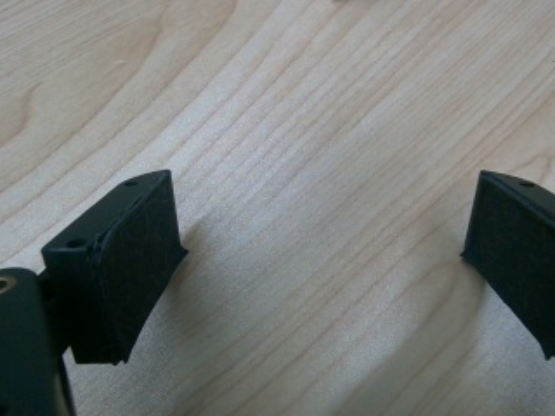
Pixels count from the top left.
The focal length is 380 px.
[request] What's the camera depth reading for pixel column 522, row 130? (in metres) Roughly is fine. Number only.
[reply] 0.12
[request] What is the direct line distance between pixel column 191, row 241 and pixel column 174, row 274? (in metres) Roughly is fine. Number only.
[reply] 0.01
[request] Find the distance between pixel column 515, row 262 and pixel column 339, row 68. (in metres) Roughly is fine. Number only.
[reply] 0.09
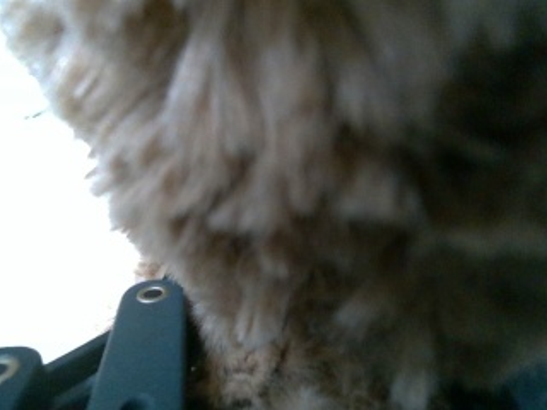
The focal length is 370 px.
[request] What's the camera depth reading for pixel column 24, row 246? (in metres) Roughly is fine. Number only.
[reply] 0.22
[request] What is the direct line distance between pixel column 24, row 246 and pixel column 166, row 337? (in metres) Roughly is fine. Number only.
[reply] 0.20
[request] Find the distance between pixel column 47, row 251 and pixel column 170, row 381. (in metres) Roughly is fine. Number only.
[reply] 0.20
